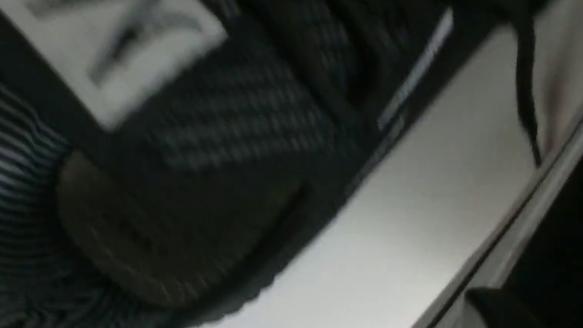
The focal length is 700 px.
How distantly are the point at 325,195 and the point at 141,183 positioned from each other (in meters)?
0.047

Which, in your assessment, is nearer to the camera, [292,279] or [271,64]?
[271,64]

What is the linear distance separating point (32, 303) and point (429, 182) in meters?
0.122

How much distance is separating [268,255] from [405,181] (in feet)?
0.241

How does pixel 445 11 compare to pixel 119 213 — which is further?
pixel 119 213

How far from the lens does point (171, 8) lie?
0.386 feet

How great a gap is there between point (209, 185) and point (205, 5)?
0.103 feet

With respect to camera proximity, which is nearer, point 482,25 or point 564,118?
point 482,25

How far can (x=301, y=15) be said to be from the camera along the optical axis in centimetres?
12.7

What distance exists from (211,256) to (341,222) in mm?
68

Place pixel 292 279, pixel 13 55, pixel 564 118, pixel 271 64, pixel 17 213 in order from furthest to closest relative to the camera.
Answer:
pixel 292 279, pixel 564 118, pixel 17 213, pixel 271 64, pixel 13 55

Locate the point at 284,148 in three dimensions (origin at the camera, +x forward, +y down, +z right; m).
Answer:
(0.126, -0.003, -0.001)

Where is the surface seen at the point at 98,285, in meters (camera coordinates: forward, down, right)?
(0.188, 0.033, -0.053)

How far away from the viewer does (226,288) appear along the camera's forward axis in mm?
175

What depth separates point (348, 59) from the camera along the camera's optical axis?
0.134 meters

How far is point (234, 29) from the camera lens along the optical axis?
0.401 feet

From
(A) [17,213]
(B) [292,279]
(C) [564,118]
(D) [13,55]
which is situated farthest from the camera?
(B) [292,279]

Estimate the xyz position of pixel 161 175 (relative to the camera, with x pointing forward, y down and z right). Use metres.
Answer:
(0.111, 0.002, -0.021)

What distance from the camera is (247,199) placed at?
124 millimetres

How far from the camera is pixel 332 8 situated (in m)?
0.132

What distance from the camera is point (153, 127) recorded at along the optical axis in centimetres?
11.1

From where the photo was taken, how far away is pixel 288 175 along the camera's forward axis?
13.0cm
